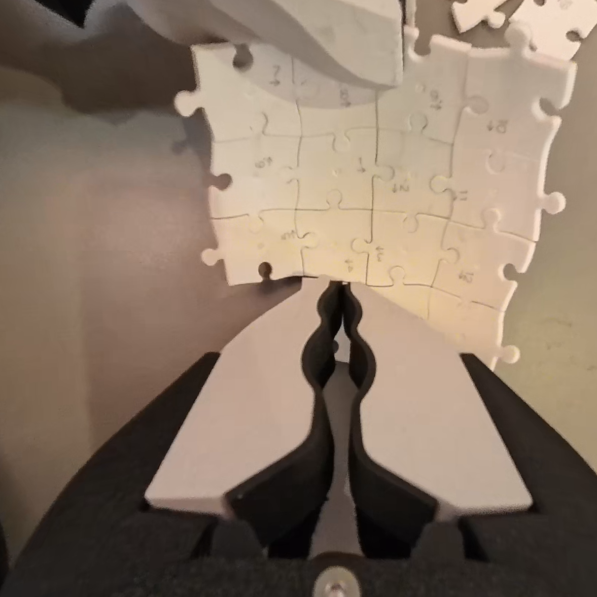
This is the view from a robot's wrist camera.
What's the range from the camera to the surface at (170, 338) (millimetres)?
163
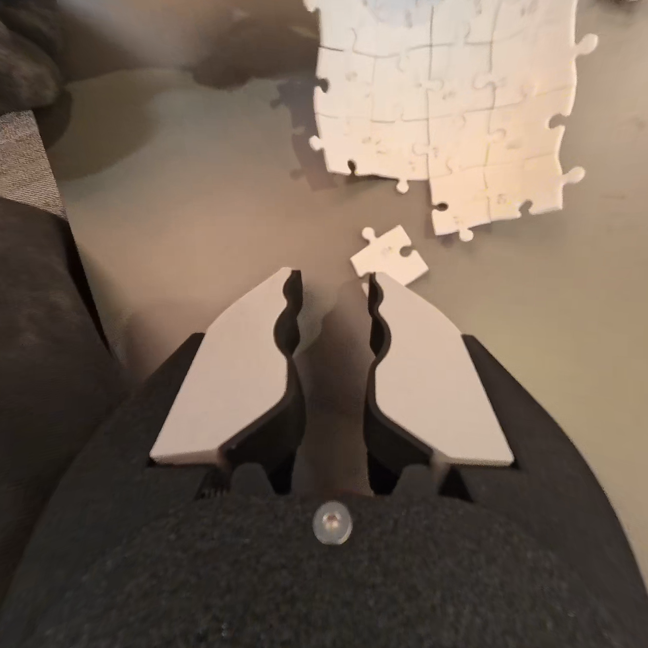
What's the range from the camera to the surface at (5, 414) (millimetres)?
98
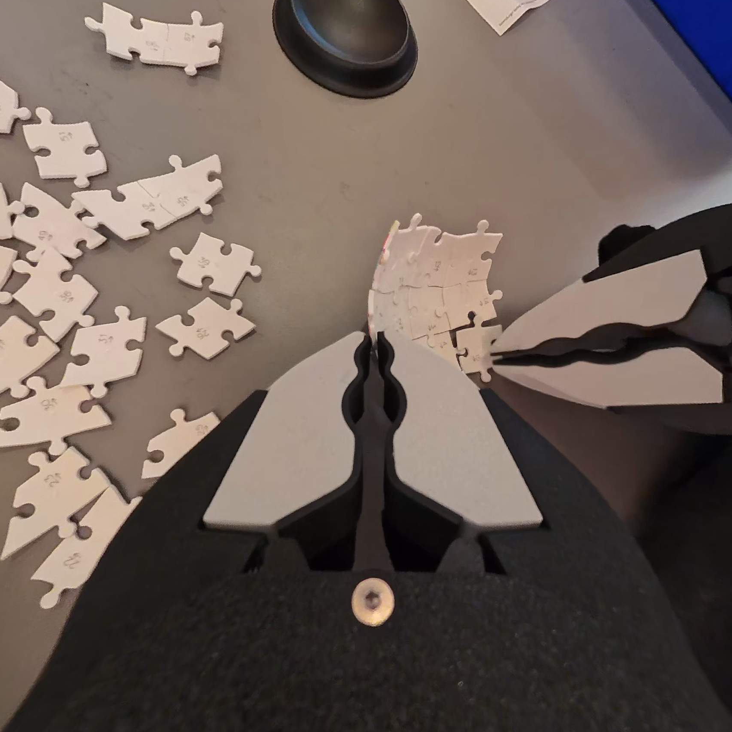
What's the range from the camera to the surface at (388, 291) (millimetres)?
161
